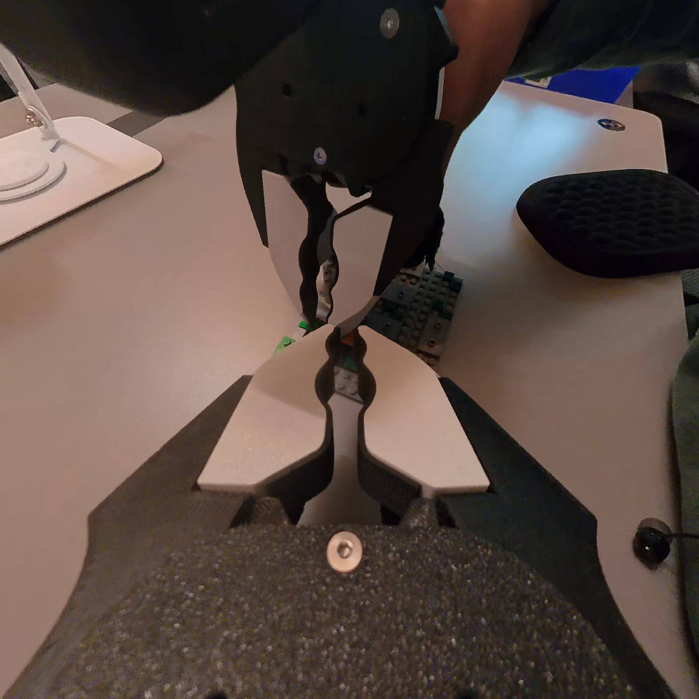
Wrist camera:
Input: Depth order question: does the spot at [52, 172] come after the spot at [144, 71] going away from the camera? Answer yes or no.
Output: yes
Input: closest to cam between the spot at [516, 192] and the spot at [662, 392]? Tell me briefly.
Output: That's the spot at [662, 392].
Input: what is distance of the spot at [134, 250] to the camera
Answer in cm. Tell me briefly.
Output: I'd say 24.2 cm.
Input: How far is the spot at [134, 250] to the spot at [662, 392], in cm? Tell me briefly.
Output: Estimated: 40.2 cm.
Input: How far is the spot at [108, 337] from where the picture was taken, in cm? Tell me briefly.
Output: About 19.8 cm.
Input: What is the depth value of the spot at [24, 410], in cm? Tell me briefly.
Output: I'd estimate 17.1 cm.
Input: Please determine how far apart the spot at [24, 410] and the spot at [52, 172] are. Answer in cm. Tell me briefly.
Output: Looks like 24.6 cm.
